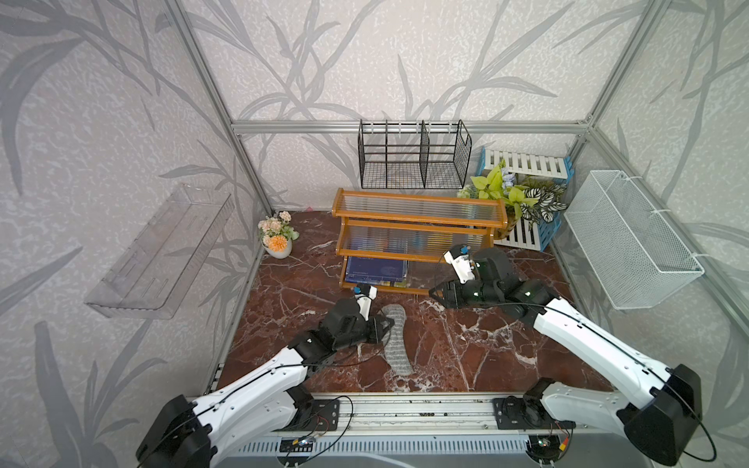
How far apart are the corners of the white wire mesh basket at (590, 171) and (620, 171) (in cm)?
9.7
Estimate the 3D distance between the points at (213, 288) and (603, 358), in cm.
100.8
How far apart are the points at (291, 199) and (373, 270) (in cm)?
51.2
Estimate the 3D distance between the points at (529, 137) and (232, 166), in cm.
105.9
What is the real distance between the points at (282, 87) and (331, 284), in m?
0.648
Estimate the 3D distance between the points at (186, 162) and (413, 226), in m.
0.693
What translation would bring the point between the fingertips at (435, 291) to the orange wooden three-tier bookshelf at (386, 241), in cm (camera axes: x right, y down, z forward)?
-13.6, -12.3, 31.7
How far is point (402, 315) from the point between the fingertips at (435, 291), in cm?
13.3
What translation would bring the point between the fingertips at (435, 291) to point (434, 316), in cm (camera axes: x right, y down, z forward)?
2.2, 11.6, 17.2
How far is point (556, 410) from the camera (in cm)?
61.8
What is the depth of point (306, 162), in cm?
109.0
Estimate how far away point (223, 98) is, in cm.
89.0
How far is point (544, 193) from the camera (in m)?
0.914
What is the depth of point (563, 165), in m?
0.989
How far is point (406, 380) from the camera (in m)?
0.808
